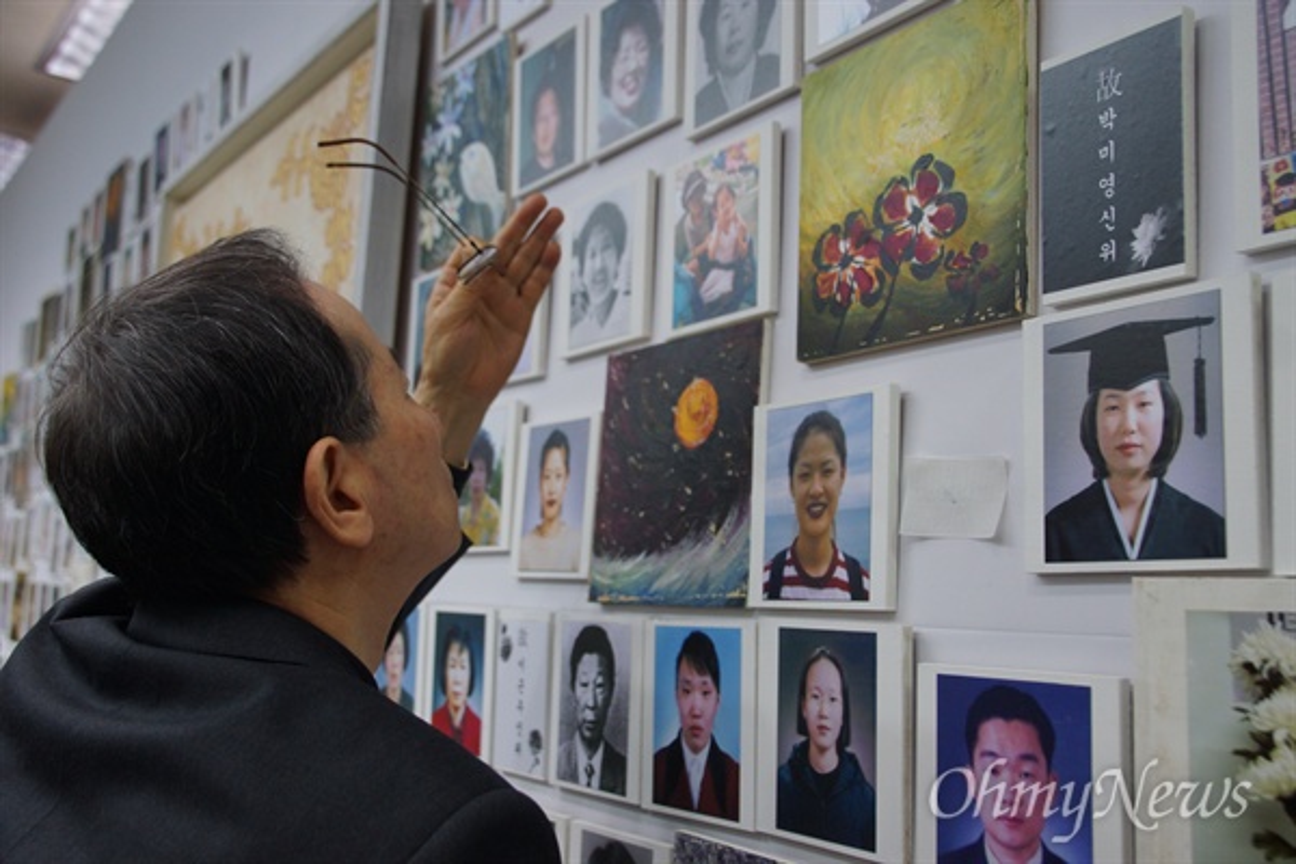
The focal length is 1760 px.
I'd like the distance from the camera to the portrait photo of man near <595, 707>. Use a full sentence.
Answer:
The camera is separated from the portrait photo of man near <595, 707> by 133.1 cm.
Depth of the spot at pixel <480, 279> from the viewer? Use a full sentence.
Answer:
Seen from the camera, the spot at pixel <480, 279> lies at a depth of 136.7 cm.
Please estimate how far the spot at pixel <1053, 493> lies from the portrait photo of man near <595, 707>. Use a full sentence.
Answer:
The portrait photo of man near <595, 707> lies at a distance from the spot at pixel <1053, 493> of about 45.8 cm.
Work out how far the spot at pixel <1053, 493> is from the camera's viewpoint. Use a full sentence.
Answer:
The range from the camera to the spot at pixel <1053, 493> is 100.6 cm.
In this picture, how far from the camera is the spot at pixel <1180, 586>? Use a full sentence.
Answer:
From the viewpoint of this photo, the spot at pixel <1180, 586> is 93.0 cm away.
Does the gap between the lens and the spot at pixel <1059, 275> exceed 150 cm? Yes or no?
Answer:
No.
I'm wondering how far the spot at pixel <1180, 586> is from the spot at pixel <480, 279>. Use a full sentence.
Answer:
The straight-line distance between the spot at pixel <480, 279> and the spot at pixel <1180, 586> is 63.3 cm.
